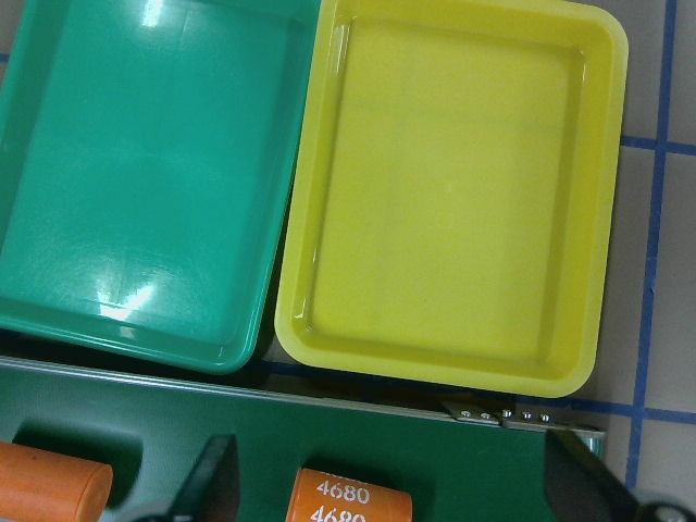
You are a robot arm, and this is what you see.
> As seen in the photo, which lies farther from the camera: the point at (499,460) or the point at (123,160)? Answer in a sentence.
The point at (123,160) is the more distant one.
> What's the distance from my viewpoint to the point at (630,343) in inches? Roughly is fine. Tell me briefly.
Maybe 17 inches.
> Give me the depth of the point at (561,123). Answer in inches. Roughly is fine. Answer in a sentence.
It's about 18 inches away.
